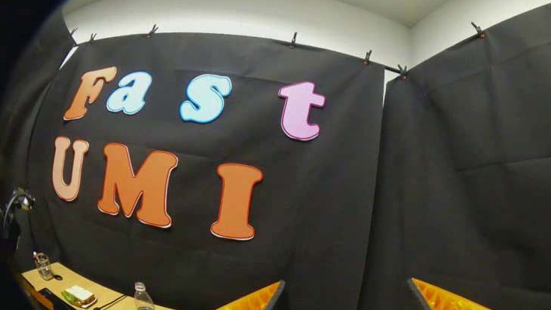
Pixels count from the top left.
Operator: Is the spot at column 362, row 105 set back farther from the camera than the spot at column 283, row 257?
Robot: yes
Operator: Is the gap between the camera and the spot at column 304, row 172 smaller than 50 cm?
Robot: no
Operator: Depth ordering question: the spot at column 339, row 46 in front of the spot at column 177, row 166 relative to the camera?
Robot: no
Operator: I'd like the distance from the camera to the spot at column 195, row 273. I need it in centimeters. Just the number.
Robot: 86.2
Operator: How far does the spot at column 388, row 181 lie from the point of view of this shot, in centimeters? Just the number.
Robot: 99.0
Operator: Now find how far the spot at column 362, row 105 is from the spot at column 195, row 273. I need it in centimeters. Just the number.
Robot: 116.8
